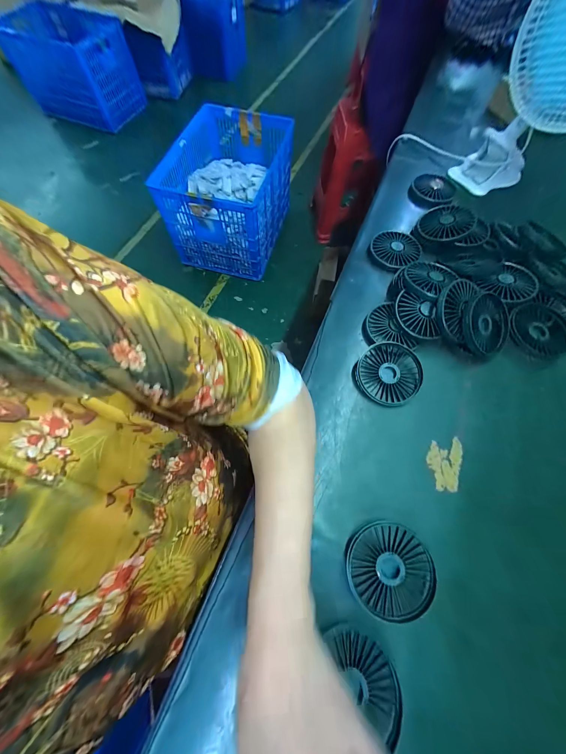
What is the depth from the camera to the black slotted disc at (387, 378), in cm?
34.5
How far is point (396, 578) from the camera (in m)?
0.25
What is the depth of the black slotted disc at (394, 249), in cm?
44.1
